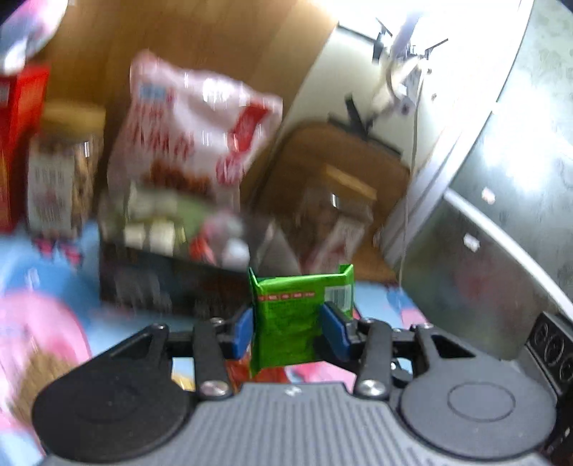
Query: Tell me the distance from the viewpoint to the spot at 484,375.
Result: About 5.4cm.
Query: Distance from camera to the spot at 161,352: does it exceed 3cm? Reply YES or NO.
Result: YES
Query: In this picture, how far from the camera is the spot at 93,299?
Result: 21.2cm or so.
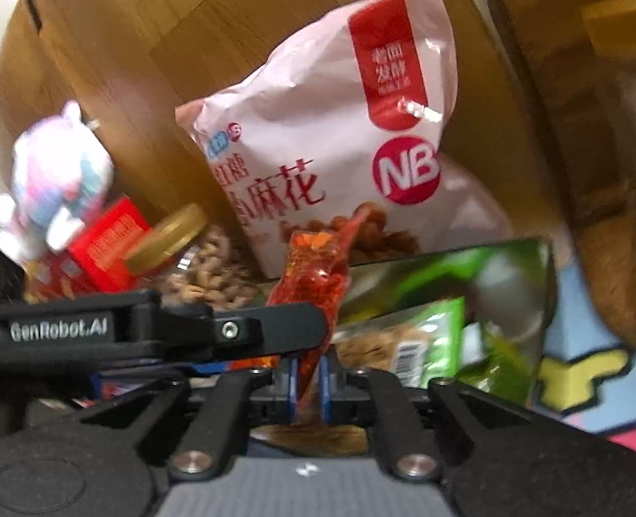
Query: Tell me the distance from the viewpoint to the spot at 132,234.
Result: About 37.5cm.
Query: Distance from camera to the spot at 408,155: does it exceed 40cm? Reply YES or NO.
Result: NO
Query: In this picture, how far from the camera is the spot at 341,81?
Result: 23.0cm or so.
